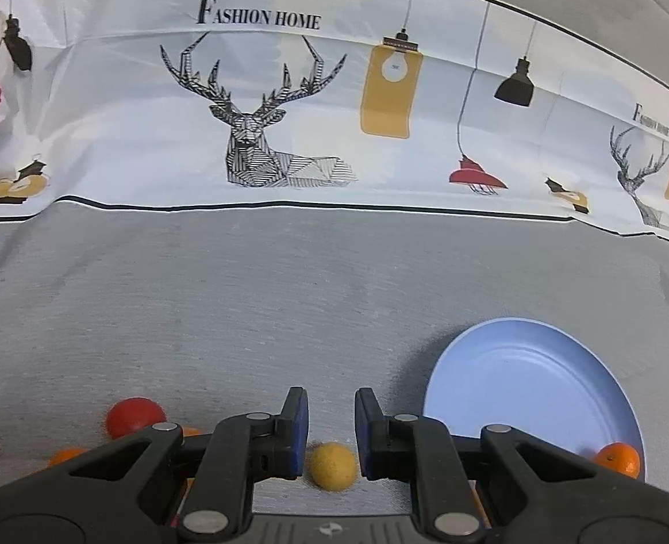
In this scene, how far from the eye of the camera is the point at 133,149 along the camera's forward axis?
14.23 inches

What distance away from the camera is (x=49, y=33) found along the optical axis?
30.1 centimetres

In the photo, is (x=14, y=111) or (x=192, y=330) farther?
(x=14, y=111)

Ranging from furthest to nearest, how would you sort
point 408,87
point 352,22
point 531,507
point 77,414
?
point 408,87
point 352,22
point 77,414
point 531,507

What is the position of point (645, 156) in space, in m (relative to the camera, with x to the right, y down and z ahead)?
(0.535, -0.208, 0.577)

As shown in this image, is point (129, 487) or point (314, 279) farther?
point (314, 279)

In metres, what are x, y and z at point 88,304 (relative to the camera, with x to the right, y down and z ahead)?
(-0.166, 0.020, 0.254)

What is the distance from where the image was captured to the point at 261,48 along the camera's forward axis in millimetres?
397

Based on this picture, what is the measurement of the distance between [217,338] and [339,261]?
0.118 meters

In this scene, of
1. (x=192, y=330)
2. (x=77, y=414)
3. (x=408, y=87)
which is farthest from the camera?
(x=408, y=87)

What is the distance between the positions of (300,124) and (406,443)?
0.400 m

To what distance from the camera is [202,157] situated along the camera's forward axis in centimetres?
38.7

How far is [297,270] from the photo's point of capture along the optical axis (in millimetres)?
323

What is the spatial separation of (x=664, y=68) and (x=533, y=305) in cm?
53.0

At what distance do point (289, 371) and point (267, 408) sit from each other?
30 millimetres

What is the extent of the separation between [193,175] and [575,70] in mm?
502

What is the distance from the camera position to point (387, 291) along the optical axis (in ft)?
1.083

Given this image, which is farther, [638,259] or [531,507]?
[638,259]

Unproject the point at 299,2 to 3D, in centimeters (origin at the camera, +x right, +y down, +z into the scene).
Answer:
(-3.5, -27.5, 37.3)

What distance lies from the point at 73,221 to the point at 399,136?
0.355 m

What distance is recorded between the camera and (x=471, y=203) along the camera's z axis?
433mm

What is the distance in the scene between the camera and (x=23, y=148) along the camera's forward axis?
34.5 centimetres

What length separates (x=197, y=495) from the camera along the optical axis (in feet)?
0.213
